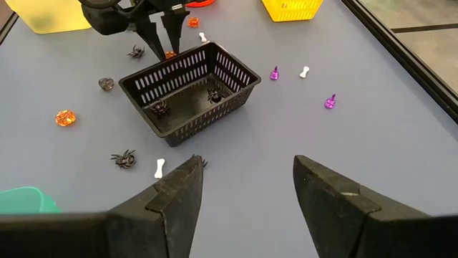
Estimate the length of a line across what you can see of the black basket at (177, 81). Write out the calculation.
True size ≈ 10.9 cm
Edges: (175, 56), (214, 121)
Size in the image = sqrt((214 - 175)^2 + (121 - 56)^2) = 76 px
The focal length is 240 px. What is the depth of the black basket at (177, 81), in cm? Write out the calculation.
Depth = focal length * true size / size in the image = 240 * 10.9 / 76 = 34.4 cm
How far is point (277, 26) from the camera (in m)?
0.485
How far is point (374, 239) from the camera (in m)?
0.057
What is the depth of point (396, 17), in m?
2.186
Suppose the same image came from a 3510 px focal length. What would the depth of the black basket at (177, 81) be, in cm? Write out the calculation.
Depth = focal length * true size / size in the image = 3510 * 10.9 / 76 = 503.4 cm
